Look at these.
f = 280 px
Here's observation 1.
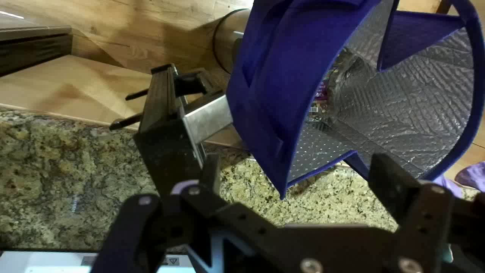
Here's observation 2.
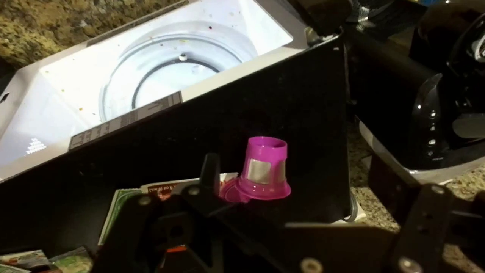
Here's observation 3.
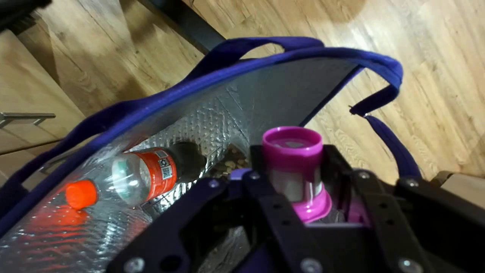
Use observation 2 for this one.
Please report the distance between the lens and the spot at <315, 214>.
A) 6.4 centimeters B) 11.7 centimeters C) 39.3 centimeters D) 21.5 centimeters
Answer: C
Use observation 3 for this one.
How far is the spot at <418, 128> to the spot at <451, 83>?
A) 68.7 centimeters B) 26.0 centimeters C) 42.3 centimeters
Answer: B
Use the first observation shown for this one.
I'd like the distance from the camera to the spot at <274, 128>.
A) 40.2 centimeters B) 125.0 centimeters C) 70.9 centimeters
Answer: A
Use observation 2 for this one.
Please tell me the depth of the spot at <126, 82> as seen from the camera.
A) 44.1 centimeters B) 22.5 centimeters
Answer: A
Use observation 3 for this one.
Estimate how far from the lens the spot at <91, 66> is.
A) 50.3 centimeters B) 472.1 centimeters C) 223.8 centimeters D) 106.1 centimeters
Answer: D
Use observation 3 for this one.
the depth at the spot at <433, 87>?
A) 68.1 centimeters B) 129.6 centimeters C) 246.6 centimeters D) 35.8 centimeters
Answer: B
